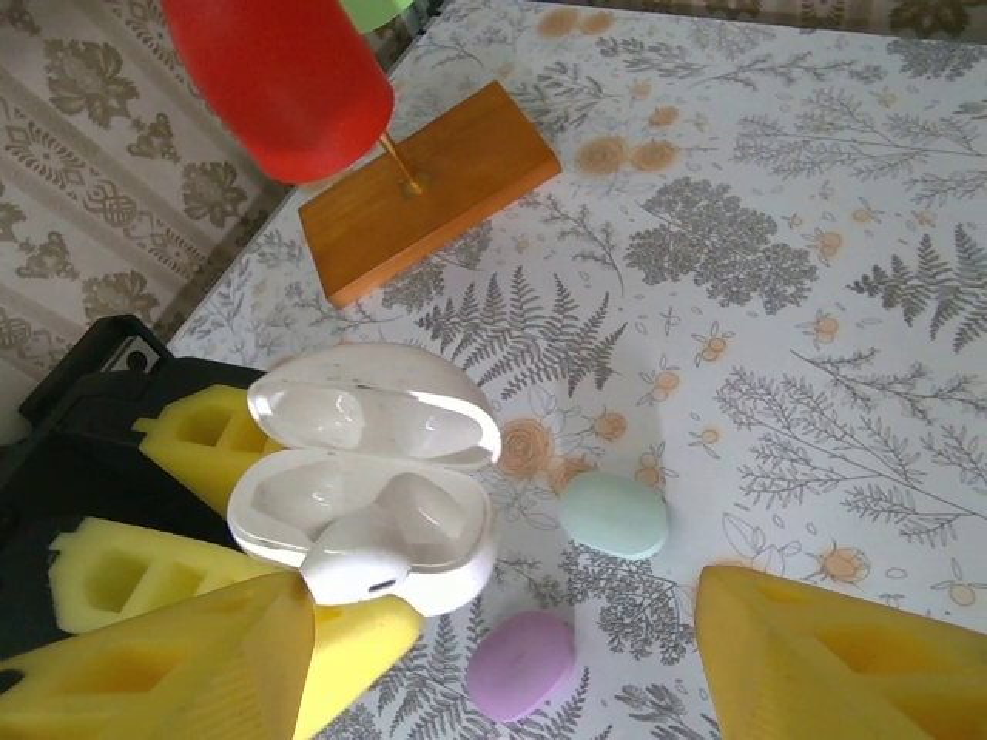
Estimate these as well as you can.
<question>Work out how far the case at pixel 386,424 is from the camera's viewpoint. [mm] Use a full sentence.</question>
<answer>The range from the camera to the case at pixel 386,424 is 108 millimetres.</answer>
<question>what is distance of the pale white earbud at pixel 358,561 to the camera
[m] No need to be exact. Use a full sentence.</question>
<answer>Measured from the camera, the pale white earbud at pixel 358,561 is 0.09 metres away.</answer>
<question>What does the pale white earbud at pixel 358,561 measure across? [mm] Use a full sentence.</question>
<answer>To grasp the pale white earbud at pixel 358,561, the gripper must open about 16 millimetres.</answer>
